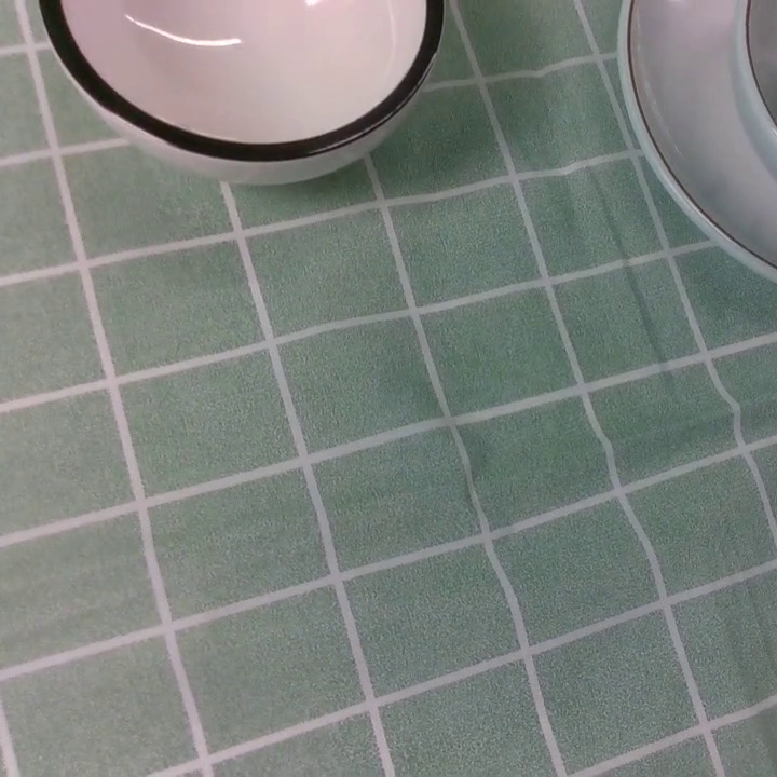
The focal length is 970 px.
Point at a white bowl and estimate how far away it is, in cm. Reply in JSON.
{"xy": [236, 75], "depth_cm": 30.1}
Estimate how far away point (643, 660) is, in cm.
30.7
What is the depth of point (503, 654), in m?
0.298
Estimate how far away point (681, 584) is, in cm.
31.7
